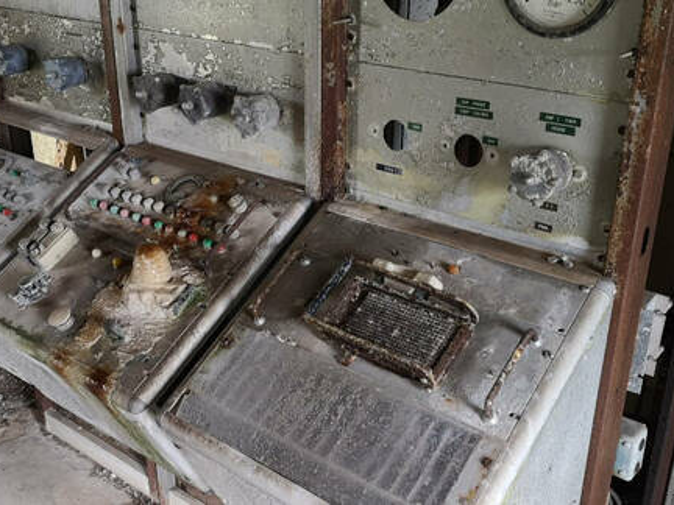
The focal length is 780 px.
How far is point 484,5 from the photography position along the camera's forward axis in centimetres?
157

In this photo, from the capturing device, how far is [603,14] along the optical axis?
1432mm

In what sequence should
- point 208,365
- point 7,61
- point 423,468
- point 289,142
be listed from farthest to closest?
point 7,61
point 289,142
point 208,365
point 423,468

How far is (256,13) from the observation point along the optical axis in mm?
1978

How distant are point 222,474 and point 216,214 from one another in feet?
2.14

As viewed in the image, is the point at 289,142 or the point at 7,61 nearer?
the point at 289,142

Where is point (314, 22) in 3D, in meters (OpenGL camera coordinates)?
(-0.05, 0.52, -1.76)

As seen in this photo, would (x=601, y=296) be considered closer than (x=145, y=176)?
Yes

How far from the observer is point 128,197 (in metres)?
2.13

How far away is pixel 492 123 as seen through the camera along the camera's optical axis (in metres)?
1.64

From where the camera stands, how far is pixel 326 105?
6.00ft

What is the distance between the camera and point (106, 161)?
231 cm

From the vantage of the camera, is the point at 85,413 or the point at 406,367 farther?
the point at 85,413

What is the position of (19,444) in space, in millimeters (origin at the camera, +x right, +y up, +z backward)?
(-1226, -744, -2978)

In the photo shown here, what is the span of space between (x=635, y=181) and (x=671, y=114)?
0.48ft

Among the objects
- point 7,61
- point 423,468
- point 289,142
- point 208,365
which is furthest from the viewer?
point 7,61

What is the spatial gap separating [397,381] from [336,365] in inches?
5.2

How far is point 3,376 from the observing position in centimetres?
342

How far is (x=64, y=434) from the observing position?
295cm

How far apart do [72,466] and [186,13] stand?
173 cm

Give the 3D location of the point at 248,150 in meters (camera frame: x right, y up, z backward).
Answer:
(-0.24, 0.28, -2.13)

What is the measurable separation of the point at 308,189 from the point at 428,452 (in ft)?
2.62

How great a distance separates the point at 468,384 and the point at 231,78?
108 cm
